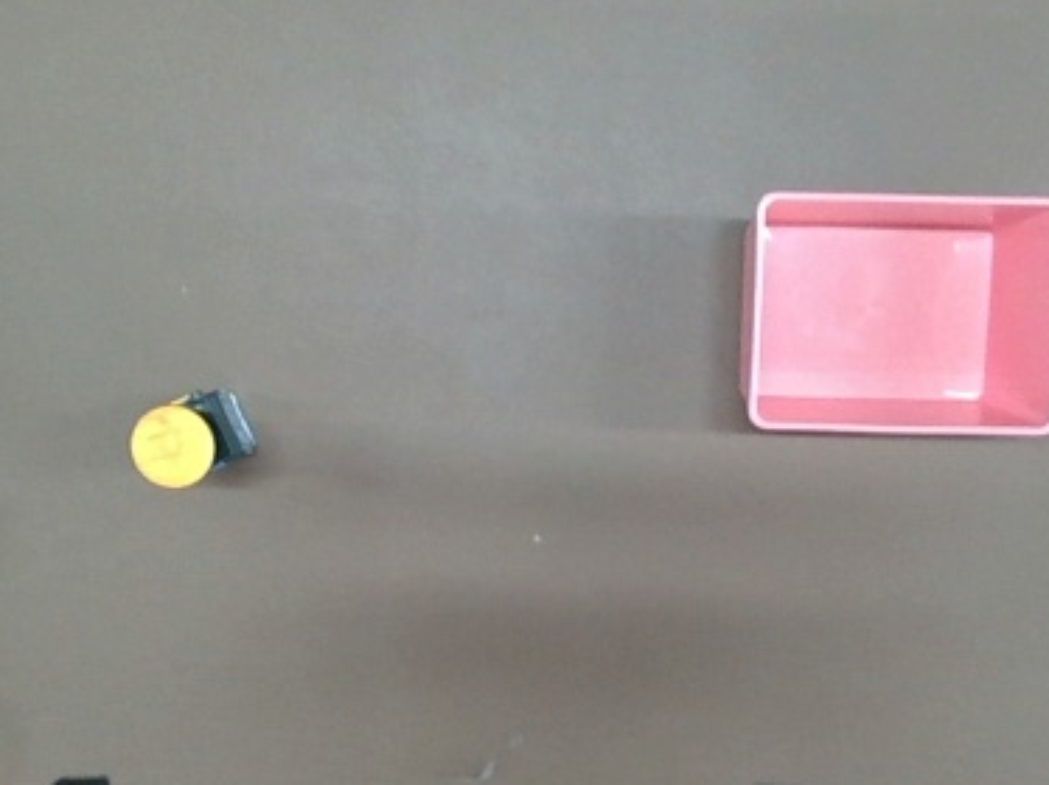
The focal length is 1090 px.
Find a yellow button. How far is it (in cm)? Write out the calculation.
Position in the image: (175, 441)
Edge pixels: (130, 445), (214, 445)
Apparent span = 214 − 130 = 84 px
True span ≈ 4.0 cm
Distance from the camera = focal length × true span ÷ apparent span = 1090 × 4.0 ÷ 84 = 51.9 cm
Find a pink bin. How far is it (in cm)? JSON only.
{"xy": [904, 315], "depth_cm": 56.7}
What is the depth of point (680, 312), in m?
0.572
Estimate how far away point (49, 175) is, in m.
0.571
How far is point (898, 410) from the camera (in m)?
0.548
